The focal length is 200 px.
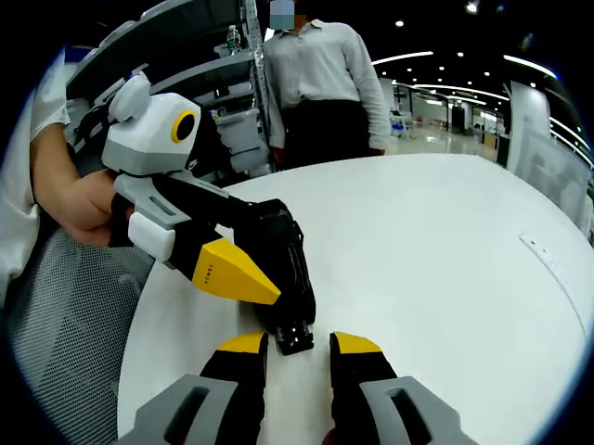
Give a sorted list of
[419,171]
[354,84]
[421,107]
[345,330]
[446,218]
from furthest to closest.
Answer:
[421,107] > [354,84] > [419,171] > [446,218] > [345,330]

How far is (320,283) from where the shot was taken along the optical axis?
0.654ft

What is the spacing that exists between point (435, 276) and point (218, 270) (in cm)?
20.5

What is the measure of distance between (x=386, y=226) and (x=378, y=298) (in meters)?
0.124

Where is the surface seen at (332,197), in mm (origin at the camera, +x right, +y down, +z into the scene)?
(61, -69, 359)

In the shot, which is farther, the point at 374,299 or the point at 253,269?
the point at 374,299

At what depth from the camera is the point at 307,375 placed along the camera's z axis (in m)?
0.122

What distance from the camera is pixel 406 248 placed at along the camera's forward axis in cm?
21.6

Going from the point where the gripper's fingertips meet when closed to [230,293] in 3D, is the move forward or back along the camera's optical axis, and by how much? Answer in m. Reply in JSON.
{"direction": "back", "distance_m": 0.023}

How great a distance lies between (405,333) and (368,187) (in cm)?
30.7

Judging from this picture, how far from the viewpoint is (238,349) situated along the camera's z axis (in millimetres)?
83

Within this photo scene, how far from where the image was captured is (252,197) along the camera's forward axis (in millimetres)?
422

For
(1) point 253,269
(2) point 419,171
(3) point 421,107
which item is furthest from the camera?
(3) point 421,107

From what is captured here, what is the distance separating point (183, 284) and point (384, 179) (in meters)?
0.436

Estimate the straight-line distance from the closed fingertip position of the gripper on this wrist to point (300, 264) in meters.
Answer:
0.043

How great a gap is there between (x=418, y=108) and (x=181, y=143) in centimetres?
599.5

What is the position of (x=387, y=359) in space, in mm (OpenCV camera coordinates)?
(68, 97, 120)

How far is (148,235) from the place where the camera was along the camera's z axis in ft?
0.260

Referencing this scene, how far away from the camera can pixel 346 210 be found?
312 millimetres

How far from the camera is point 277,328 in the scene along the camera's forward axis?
0.471 feet

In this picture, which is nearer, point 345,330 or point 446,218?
point 345,330

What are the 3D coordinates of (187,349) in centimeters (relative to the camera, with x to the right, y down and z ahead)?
(-11.0, 11.1, 14.4)

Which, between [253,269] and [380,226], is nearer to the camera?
[253,269]

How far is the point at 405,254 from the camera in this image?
209mm

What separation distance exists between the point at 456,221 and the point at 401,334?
0.219 meters

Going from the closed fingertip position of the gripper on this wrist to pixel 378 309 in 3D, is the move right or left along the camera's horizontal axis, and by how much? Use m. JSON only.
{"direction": "right", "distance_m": 0.067}

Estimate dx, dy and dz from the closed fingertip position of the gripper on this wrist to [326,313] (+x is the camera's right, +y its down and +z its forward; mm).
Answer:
(20, 10, 42)
